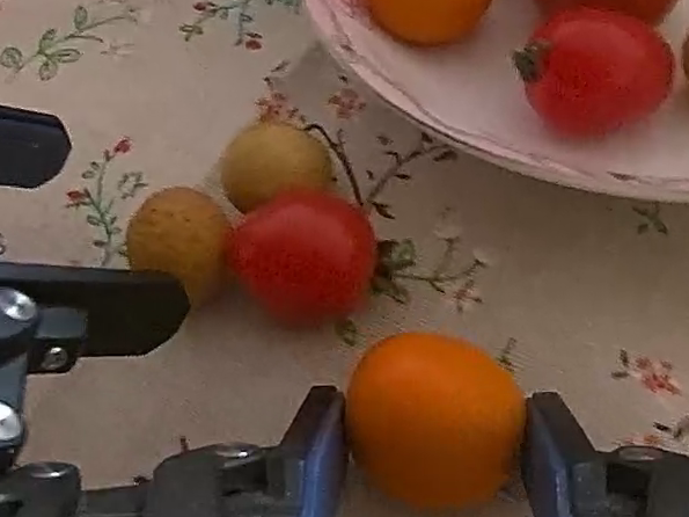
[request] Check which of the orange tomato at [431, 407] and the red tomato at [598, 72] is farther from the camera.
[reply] red tomato
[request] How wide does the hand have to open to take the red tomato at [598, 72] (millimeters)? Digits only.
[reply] 33
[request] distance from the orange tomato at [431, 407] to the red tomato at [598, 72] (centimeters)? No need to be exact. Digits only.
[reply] 9
